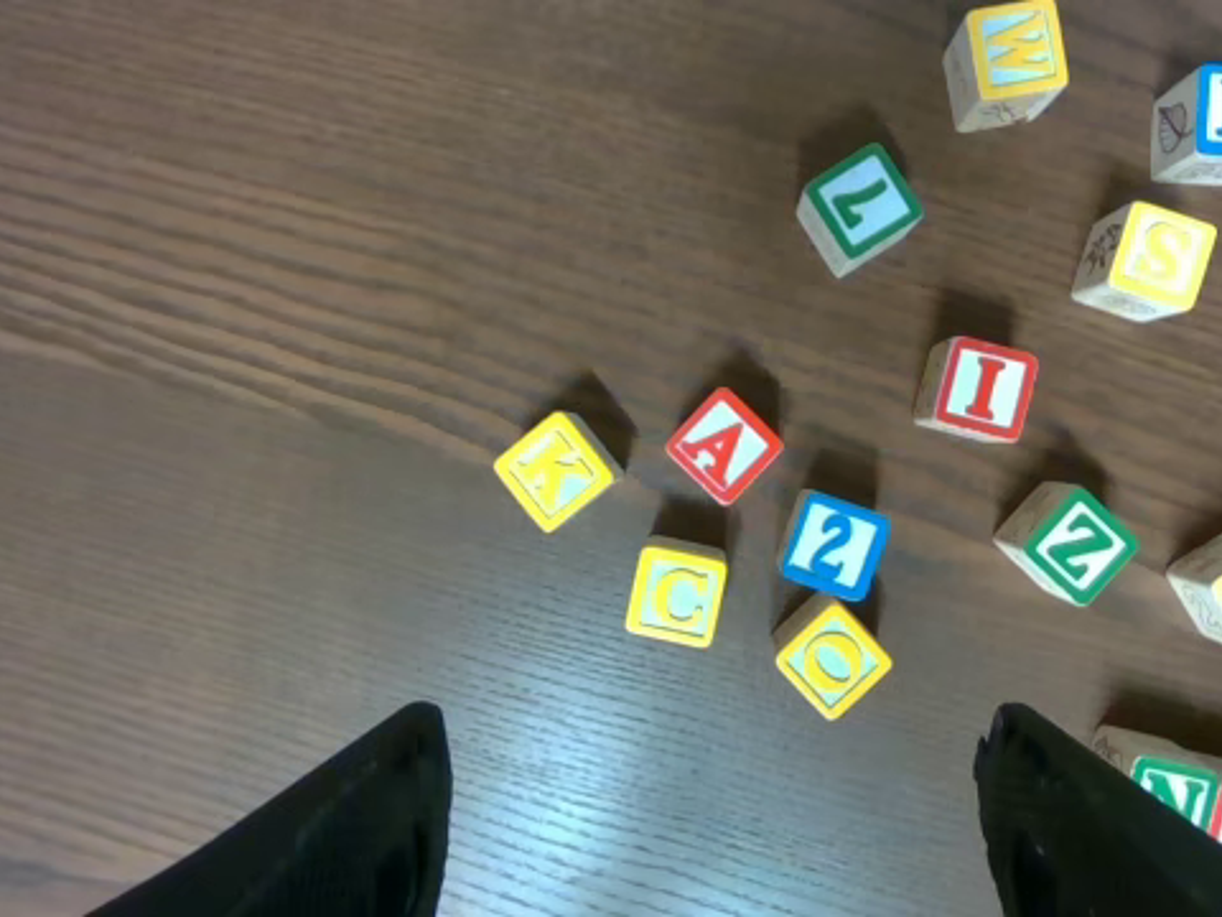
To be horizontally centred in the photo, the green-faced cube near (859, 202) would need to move left.
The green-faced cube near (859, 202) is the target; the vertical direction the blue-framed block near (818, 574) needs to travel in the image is up.
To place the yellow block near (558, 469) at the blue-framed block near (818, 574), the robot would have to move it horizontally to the right in the image.
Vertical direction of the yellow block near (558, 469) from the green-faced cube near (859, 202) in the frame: down
